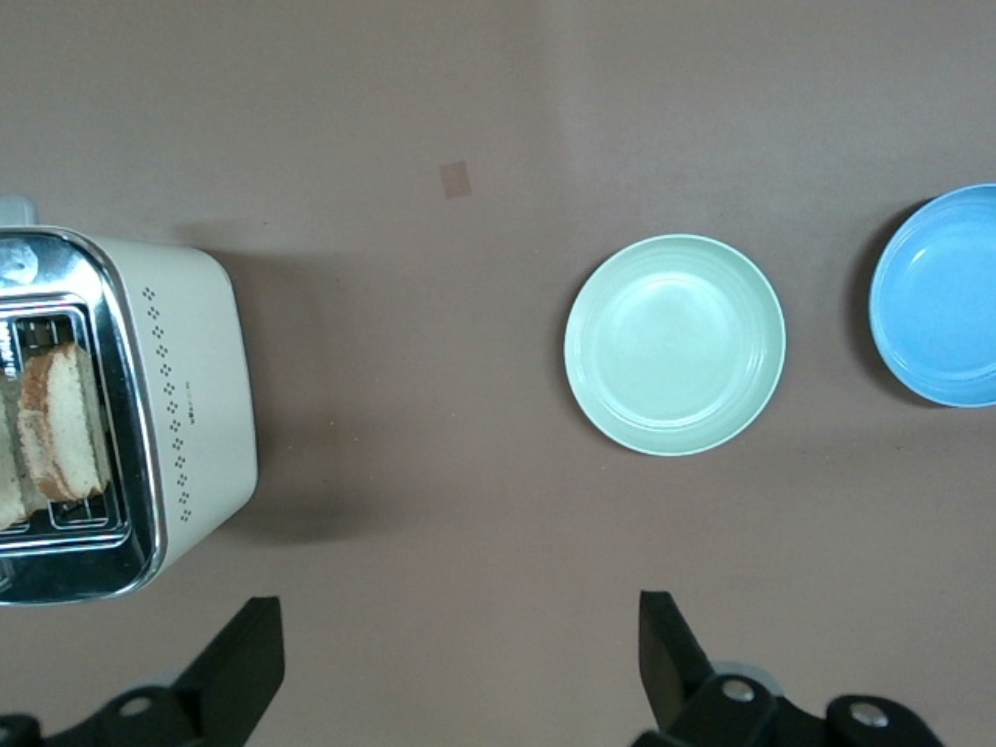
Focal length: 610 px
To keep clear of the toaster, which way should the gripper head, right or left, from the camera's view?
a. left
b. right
b

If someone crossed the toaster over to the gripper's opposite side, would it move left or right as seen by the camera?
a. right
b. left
a

